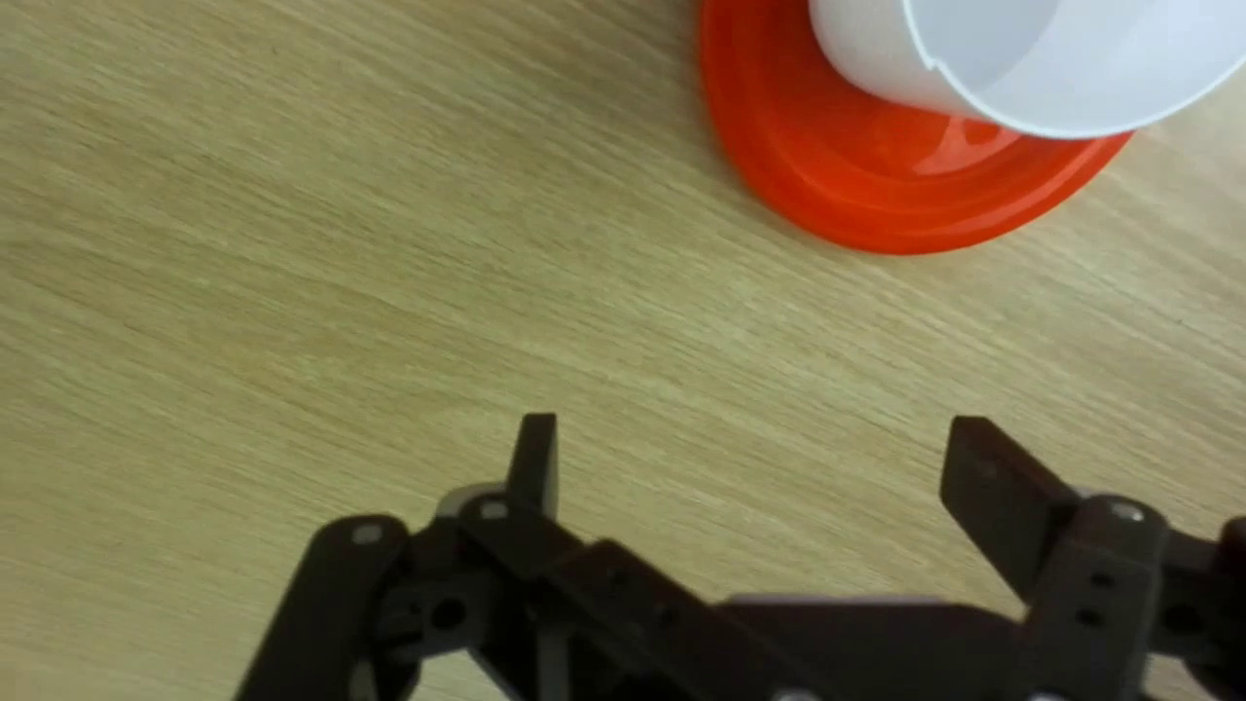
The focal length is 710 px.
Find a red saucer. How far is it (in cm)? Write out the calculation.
Position in the image: (901, 181)
Opposite edges: (701, 72), (1041, 213)
Span in the image = √((1041 - 701)² + (213 - 72)²) = 368 px
True span ≈ 11.4 cm
Depth = focal length · true span / span in the image = 710 · 11.4 / 368 = 22.0 cm
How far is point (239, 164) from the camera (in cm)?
22.2
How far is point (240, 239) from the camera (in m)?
0.231
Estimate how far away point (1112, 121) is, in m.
0.136
